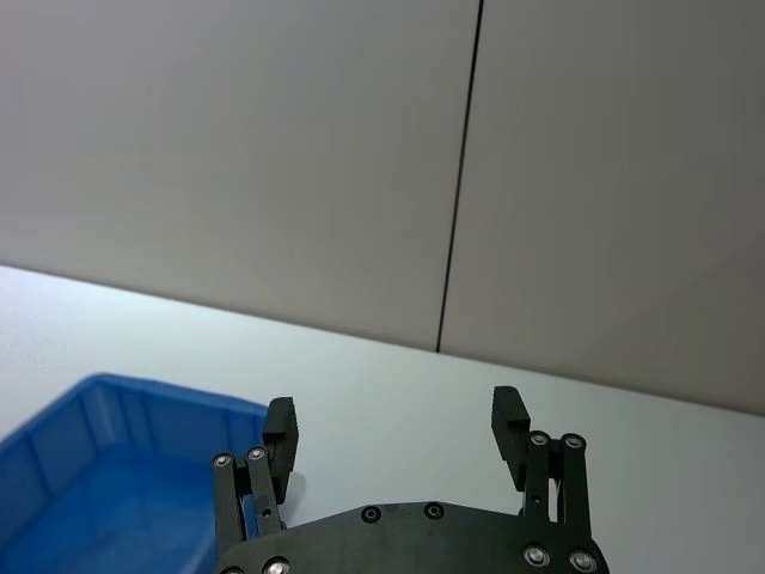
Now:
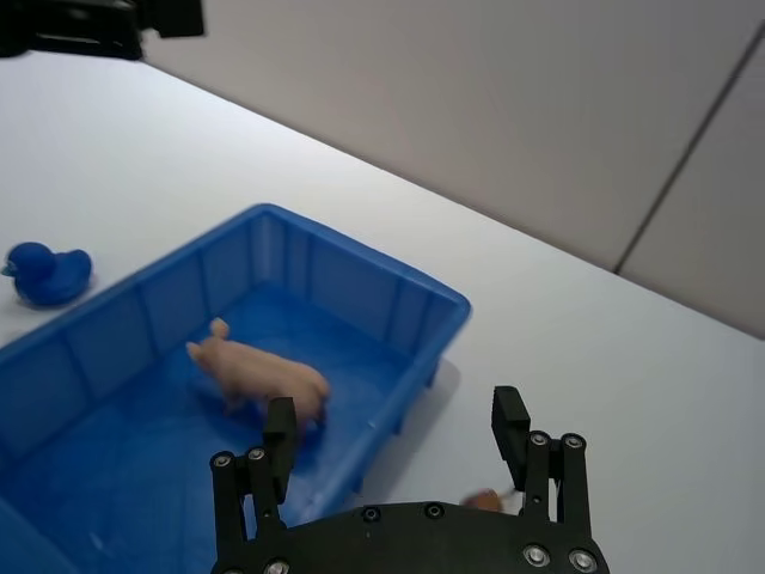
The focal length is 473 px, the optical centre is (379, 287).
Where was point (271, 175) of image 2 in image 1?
[110, 340]
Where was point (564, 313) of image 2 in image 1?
[391, 397]
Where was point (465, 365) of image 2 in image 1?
[308, 467]
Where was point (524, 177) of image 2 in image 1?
[337, 291]
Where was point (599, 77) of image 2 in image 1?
[365, 207]
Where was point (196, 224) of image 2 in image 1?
[33, 407]
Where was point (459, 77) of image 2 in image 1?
[263, 224]
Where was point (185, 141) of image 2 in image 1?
[15, 328]
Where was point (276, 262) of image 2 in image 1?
[117, 424]
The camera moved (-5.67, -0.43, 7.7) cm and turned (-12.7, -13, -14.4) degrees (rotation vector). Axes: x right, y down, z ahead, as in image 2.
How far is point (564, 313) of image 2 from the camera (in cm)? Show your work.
In image 1: (391, 397)
Lens distortion: small
Without the rotation = (391, 397) rotated by (12.7, 13, 14.4) degrees = (483, 305)
Shift in x = 483 - 564 = -81 px
Pixels from centre = 483 - 379 = 104 px
Depth = (focal length * move right - pixels from centre * move ahead) / shift = (473 * (-5.67) - 104 * 7.7) / (-81) = (-2681.91 - 800.8) / (-81) = -3482.71 / (-81) = 43.0 cm
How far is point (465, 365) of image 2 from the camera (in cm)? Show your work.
In image 1: (308, 467)
Lens distortion: small
Without the rotation = (308, 467) rotated by (12.7, 13, 14.4) degrees = (389, 345)
Shift in x = 389 - 465 = -76 px
Pixels from centre = 389 - 379 = 10 px
Depth = (focal length * move right - pixels from centre * move ahead) / shift = (473 * (-5.67) - 10 * 7.7) / (-76) = (-2681.91 - 77) / (-76) = -2758.91 / (-76) = 36.3 cm
